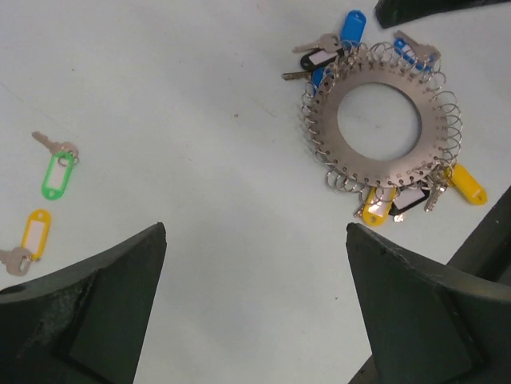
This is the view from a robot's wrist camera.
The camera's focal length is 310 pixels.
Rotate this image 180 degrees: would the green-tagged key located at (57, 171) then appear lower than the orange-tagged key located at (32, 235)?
Yes.
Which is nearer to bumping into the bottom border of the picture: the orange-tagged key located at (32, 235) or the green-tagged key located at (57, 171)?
The orange-tagged key.
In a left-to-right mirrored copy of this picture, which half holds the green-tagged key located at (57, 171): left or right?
Right.
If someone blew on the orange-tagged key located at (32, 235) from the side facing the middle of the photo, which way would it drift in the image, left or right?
Left.
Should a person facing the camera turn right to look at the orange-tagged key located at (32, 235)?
Yes.
